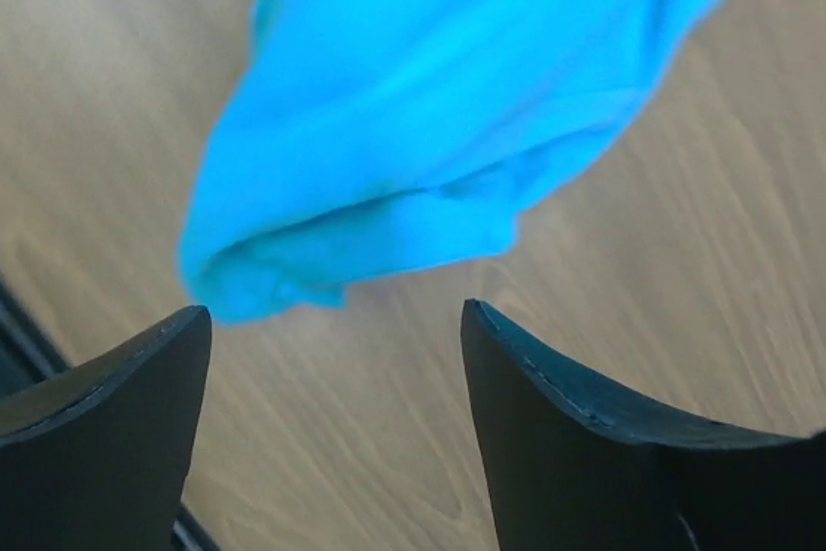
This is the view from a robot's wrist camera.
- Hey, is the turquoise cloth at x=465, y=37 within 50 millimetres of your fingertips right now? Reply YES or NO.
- NO
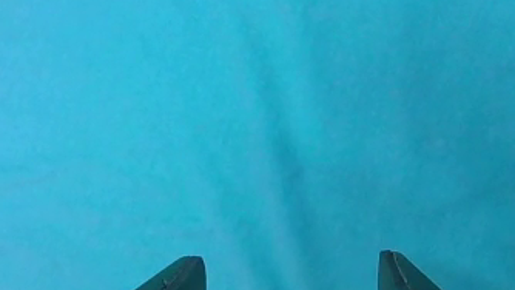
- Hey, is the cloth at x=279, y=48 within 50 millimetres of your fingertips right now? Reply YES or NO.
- NO
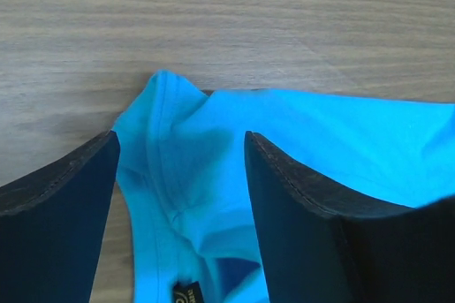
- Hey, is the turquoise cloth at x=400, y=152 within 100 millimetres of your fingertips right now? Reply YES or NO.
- NO
